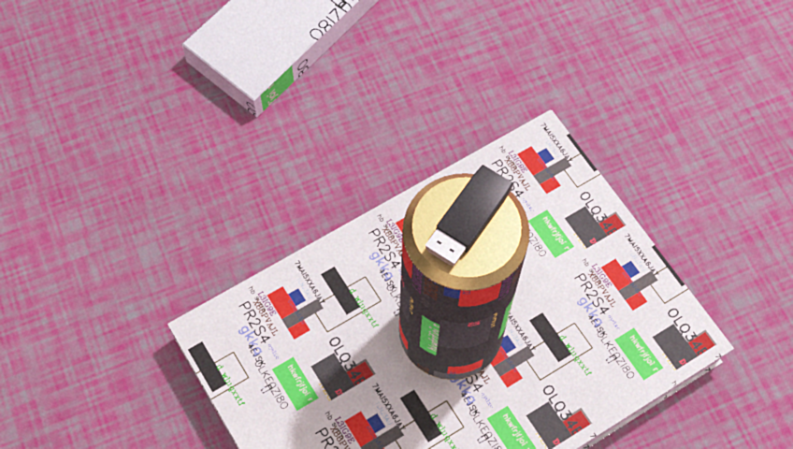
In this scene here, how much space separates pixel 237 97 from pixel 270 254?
0.320 ft

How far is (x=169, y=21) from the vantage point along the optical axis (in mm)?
736

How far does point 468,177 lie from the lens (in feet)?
1.708

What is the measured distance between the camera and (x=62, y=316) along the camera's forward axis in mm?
660

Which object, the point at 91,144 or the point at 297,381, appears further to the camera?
the point at 91,144

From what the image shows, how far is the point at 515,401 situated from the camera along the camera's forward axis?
2.031ft

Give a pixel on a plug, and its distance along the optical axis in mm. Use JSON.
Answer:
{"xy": [468, 215], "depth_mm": 504}

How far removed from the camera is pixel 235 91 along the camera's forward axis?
0.702m

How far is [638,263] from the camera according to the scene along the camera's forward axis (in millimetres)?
650

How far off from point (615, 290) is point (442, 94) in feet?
0.521

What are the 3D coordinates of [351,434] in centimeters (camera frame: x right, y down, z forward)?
(-2.2, 10.4, 61.1)

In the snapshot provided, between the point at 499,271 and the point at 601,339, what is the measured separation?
14.8 centimetres

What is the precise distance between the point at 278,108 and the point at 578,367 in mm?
229

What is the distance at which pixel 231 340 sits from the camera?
0.631m

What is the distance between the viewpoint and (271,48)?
0.705m

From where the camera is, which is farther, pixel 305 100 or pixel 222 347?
pixel 305 100

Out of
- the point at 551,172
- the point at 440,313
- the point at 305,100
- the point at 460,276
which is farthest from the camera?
the point at 305,100

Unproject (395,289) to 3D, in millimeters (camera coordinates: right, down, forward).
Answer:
(-1, 34, 643)
